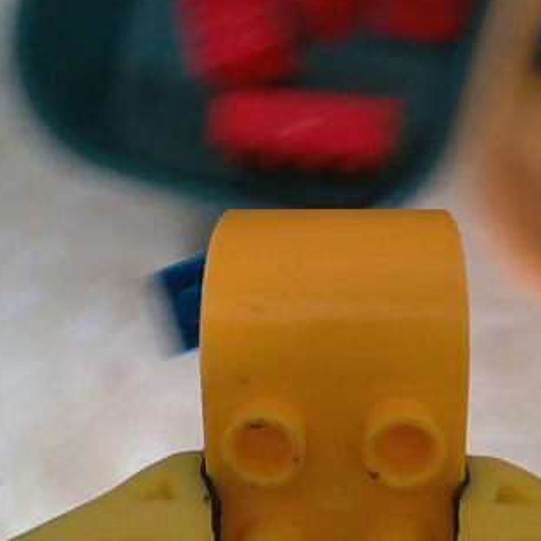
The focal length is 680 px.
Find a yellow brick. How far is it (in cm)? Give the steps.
Location: (336, 324)
Endpoints: (204, 426), (465, 426)
Size in pixels = 465 - 204 = 261 px
True size ≈ 3.0 cm
Depth = focal length * true size / size in pixels = 680 * 3.0 / 261 = 7.8 cm
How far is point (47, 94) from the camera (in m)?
0.242
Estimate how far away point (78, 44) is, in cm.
26.6
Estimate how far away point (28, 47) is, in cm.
23.9
